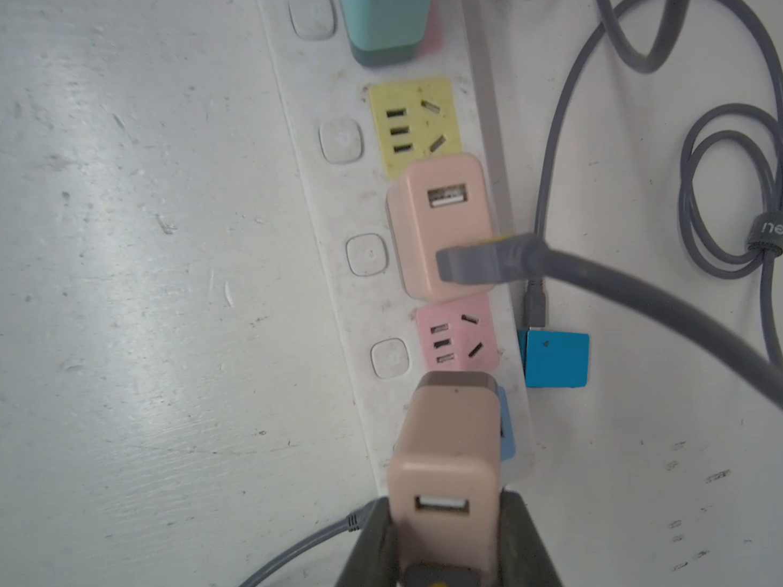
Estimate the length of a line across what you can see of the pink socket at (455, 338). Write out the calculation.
Actual size ~ 3.3 cm
Opposite edges: (422, 345), (494, 331)
Apparent size = sqrt((494 - 422)**2 + (345 - 331)**2) = 73 px
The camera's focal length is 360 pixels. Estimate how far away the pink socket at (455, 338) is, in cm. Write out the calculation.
Distance from the camera = focal length * actual size / apparent size = 360 * 3.3 / 73 = 16.3 cm
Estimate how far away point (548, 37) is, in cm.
19.9
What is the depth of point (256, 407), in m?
0.180
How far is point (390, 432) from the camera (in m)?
0.159
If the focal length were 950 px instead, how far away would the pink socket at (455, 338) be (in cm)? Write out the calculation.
Distance from the camera = focal length * actual size / apparent size = 950 * 3.3 / 73 = 42.9 cm
